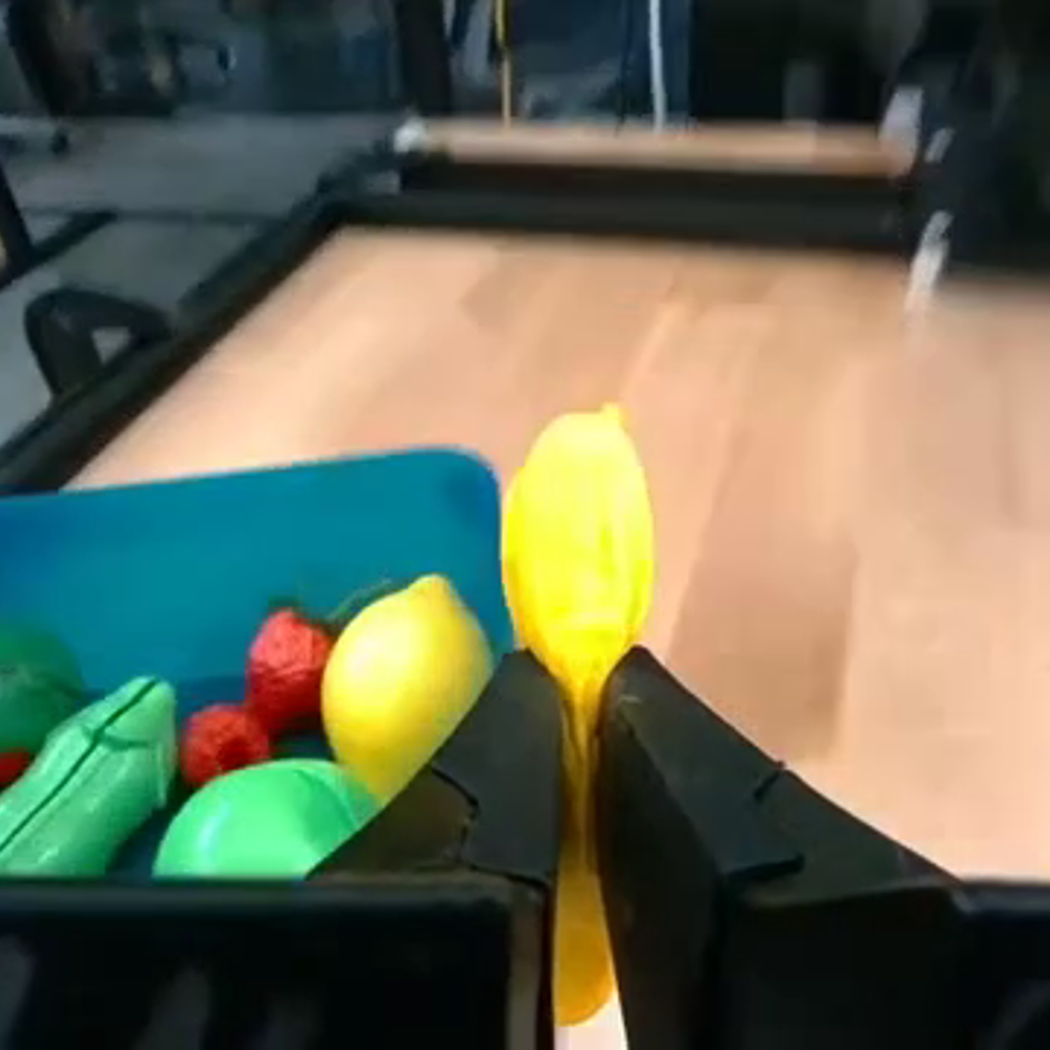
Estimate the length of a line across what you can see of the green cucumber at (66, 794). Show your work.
Actual span ≈ 2.7 cm
Endpoints: (34, 764), (122, 845)
Span in the image = √((122 - 34)² + (845 - 764)²) = 120 px
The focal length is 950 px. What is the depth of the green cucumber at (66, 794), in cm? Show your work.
Distance from the camera = focal length · actual span / span in the image = 950 · 2.7 / 120 = 21.4 cm
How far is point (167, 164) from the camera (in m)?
3.283
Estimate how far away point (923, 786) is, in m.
0.229
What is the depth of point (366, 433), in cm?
37.3
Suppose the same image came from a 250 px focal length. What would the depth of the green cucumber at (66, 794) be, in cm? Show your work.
Distance from the camera = focal length · actual span / span in the image = 250 · 2.7 / 120 = 5.6 cm
